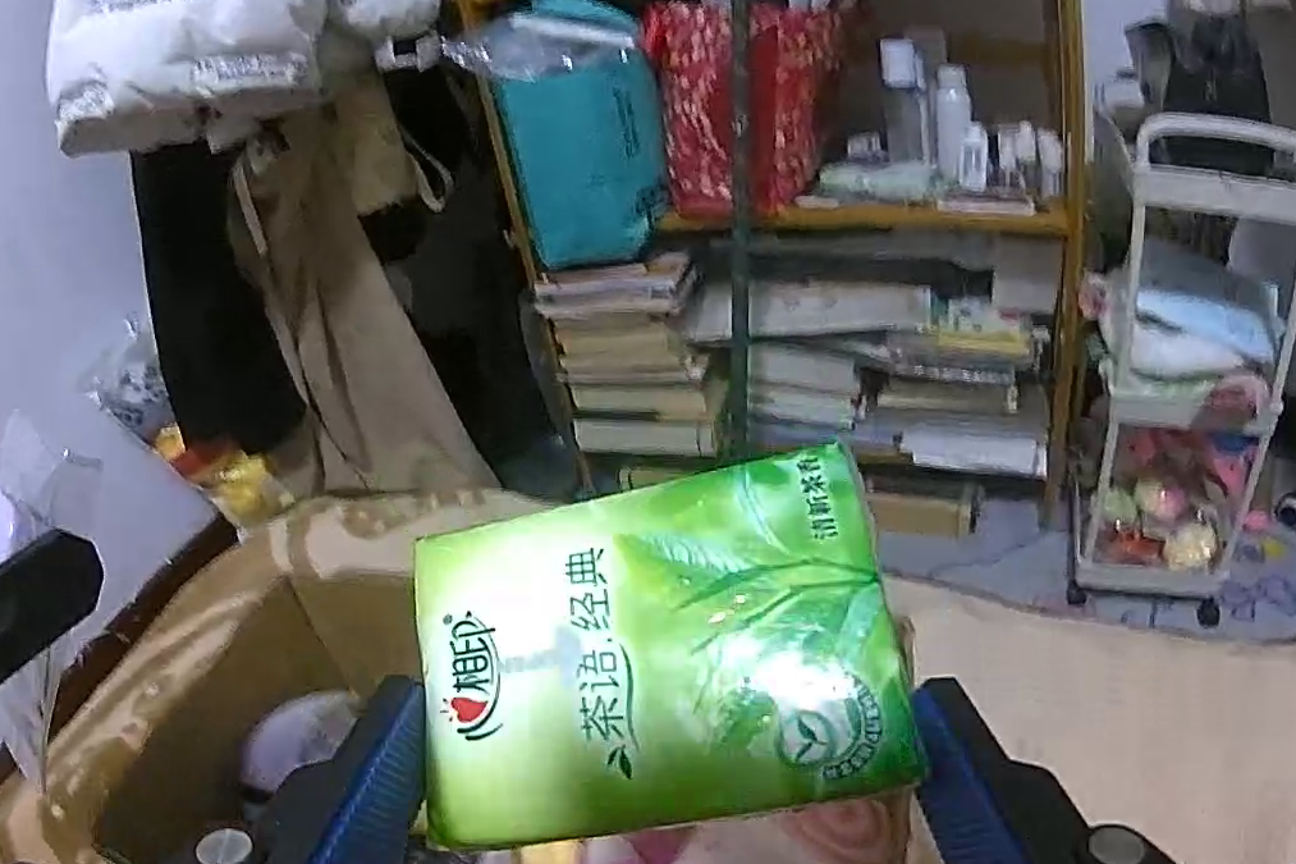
### check: width of the green tissue pack at pixel <677, 652> < 3 centimetres? Reply YES or NO.
NO

### Quick check: how far is the green tissue pack at pixel <677, 652> from the cardboard box at pixel <307, 635>? Use a full sentence.
The cardboard box at pixel <307, 635> lies at a distance from the green tissue pack at pixel <677, 652> of about 25.2 centimetres.

